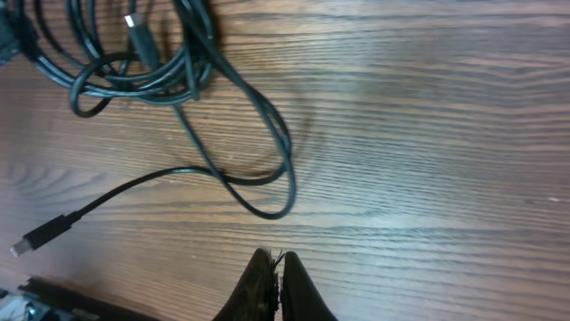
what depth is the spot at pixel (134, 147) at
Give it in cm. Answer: 24.6 cm.
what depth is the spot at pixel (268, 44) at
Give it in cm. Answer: 17.2 cm.
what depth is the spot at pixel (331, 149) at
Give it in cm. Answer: 18.6 cm.
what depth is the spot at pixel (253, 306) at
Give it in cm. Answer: 5.9 cm.
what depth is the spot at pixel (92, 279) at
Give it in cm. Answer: 37.7 cm.
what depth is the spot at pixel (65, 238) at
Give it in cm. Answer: 35.6 cm.
